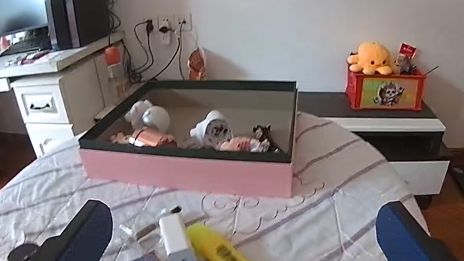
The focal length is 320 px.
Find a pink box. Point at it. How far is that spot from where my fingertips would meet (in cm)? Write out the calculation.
Where the fingertips would meet: at (244, 201), depth ~ 12.9 cm
Pink box: at (249, 104), depth ~ 56.9 cm
Ahead = object depth - fingertip depth = 56.9 - 12.9 = 44.0 cm
Right of the fingertips ~ 1.2 cm
Down from the fingertips ~ -5.4 cm
Distance = sqrt(ahead**2 + right**2 + down**2) = sqrt(44.0**2 + 1.2**2 + (-5.4)**2) = 44.3 cm
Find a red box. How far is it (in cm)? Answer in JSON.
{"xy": [374, 93], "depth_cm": 124.6}
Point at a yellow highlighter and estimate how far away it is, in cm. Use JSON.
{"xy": [206, 241], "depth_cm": 28.2}
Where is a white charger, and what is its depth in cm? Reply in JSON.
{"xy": [180, 257], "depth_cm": 25.0}
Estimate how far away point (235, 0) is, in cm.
138.2
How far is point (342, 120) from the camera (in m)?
1.205
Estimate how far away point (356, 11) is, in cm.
132.1
